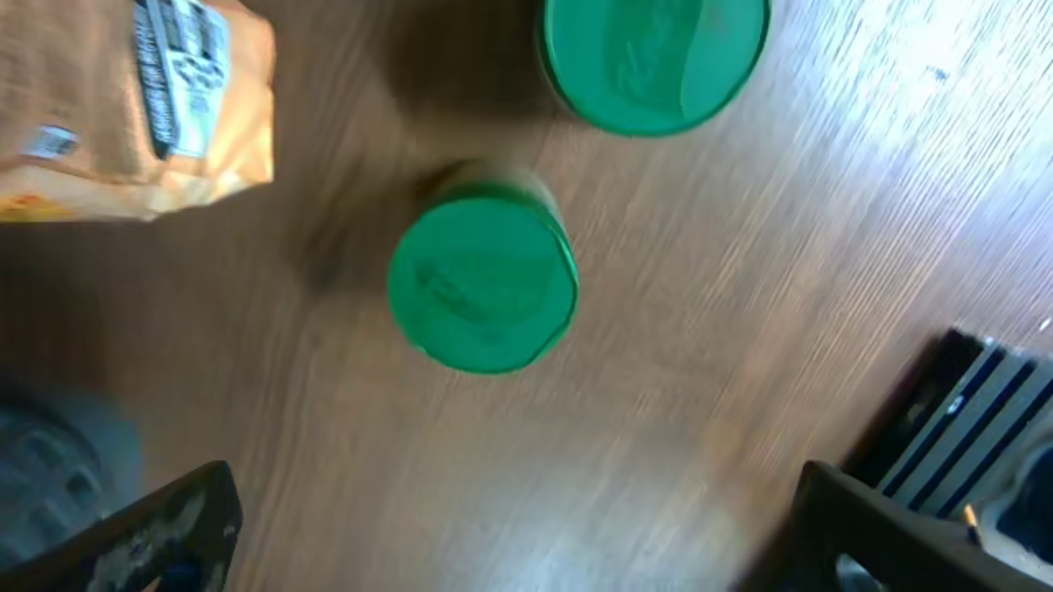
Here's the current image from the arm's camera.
1. teleop here, will the jar fit between the pads at 0.09 m open? Yes or no?
Yes
2. Checking: how far is the jar near [482, 283] from the snack bag near [142, 99]?
0.121 m
